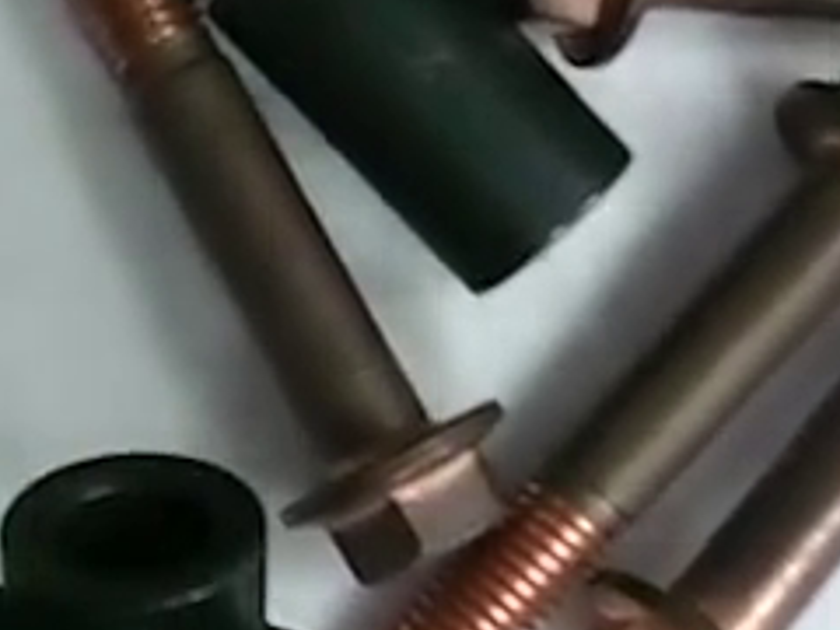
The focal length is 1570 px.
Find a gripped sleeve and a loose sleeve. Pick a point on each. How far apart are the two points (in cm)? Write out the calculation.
Gripped sleeve: pixel (138, 547), depth ≈ 12.5 cm
Loose sleeve: pixel (407, 78), depth ≈ 13.3 cm
Difference across the image ≈ 4.5 cm
Depth difference = 13.3 - 12.5 = 0.8 cm
Total distance = sqrt(difference across the image^2 + depth difference^2) = sqrt(4.5^2 + 0.8^2) = 4.6 cm
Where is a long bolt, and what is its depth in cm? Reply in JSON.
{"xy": [250, 169], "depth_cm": 13.9}
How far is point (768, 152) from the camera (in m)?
0.148
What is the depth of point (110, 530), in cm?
12.3
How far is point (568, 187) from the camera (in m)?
0.135
